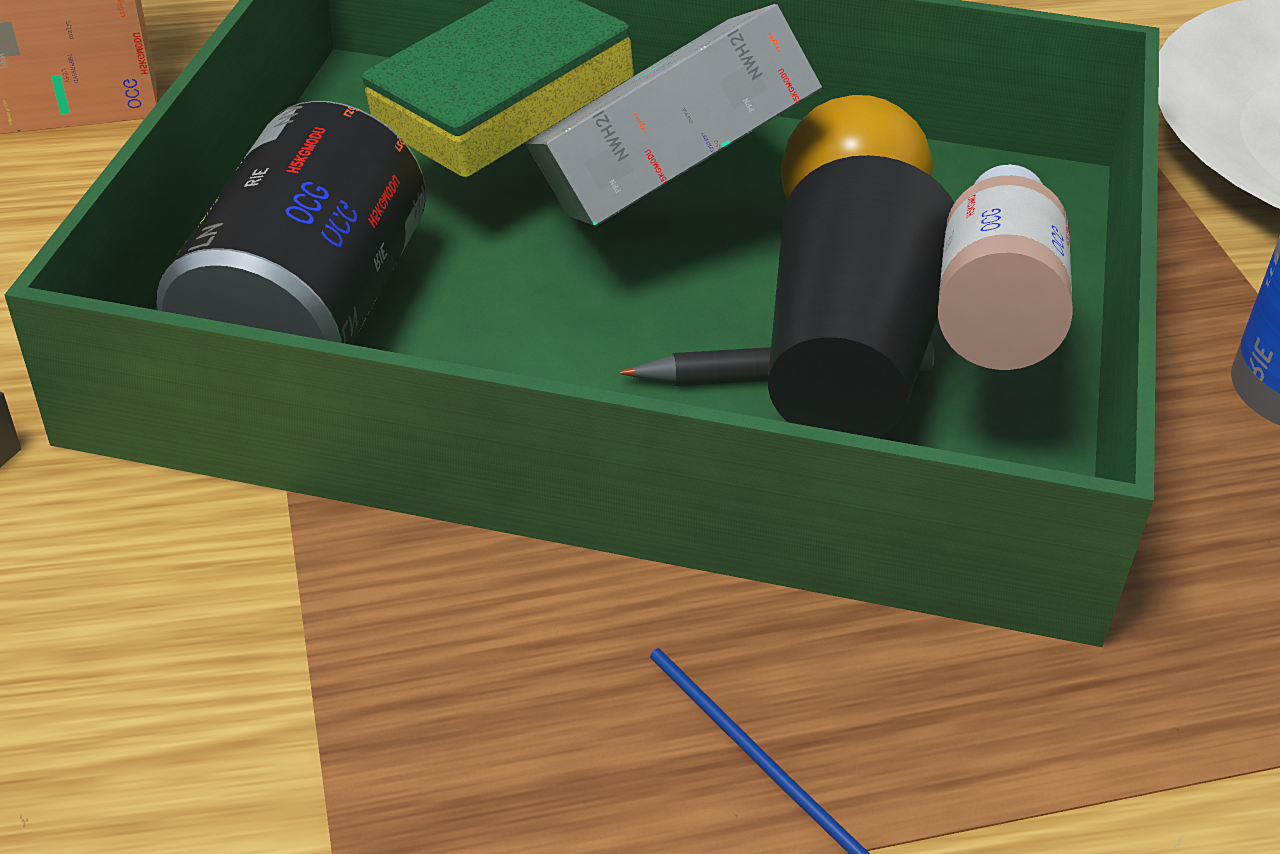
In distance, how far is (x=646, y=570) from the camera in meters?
0.61

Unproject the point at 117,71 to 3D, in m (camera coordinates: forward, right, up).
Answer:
(0.787, -0.245, 0.167)

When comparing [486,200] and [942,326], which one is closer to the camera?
[942,326]

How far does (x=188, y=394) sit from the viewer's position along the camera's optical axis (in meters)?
0.61

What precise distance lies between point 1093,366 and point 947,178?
0.450 ft

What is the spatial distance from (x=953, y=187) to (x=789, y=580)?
0.853 ft

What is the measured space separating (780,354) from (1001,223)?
3.61 inches

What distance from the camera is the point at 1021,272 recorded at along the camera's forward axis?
583mm

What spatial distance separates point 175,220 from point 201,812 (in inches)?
10.94

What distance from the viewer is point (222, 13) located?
2.887 feet

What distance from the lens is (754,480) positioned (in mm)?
572

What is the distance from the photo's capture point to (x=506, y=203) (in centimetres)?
76.1

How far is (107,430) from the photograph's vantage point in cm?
63.2

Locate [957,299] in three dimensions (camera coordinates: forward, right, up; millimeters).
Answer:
(593, 112, 45)

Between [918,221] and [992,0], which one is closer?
[918,221]

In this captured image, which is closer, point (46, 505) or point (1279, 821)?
point (1279, 821)

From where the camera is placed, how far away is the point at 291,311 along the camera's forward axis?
2.035 feet
